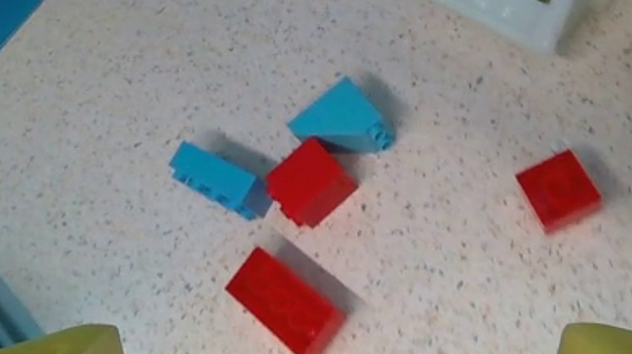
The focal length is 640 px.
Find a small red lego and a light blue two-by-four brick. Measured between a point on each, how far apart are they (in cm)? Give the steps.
Small red lego: at (267, 288), depth ≈ 35.6 cm
Light blue two-by-four brick: at (223, 182), depth ≈ 38.6 cm
Offset across the image ≈ 6.3 cm
Depth offset = 38.6 − 35.6 = 3.0 cm
Distance = √(offset across the image² + depth offset²) = √(6.3² + 3.0²) = 7.0 cm
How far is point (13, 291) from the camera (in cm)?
44.5
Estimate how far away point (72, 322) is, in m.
0.418
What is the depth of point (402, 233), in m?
0.367
